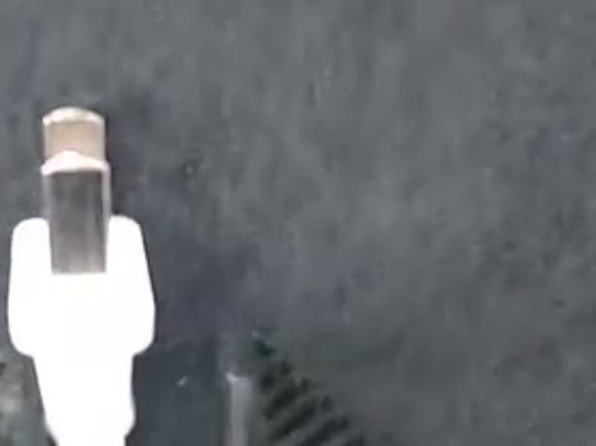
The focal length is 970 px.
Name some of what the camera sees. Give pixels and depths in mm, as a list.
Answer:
- loose two-prong plug (80,301): 97 mm

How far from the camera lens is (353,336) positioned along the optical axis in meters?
0.120

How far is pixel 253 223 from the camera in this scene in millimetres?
114

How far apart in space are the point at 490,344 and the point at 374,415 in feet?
0.054

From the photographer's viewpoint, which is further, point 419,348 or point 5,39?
point 419,348

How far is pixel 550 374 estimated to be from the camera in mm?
127

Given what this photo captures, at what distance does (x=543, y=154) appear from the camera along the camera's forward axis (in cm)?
11.7

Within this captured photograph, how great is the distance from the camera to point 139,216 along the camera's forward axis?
0.364 feet

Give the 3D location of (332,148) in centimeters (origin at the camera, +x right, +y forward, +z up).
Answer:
(0.4, 11.3, 0.8)

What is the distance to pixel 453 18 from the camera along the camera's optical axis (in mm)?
111

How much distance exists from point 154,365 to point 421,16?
51 millimetres

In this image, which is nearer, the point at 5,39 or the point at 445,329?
the point at 5,39

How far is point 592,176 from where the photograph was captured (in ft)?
0.392

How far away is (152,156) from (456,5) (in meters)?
0.037

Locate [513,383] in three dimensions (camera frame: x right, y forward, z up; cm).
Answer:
(2.6, 12.6, -2.0)

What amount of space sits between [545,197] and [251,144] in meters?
0.035

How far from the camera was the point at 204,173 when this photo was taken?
0.111 meters
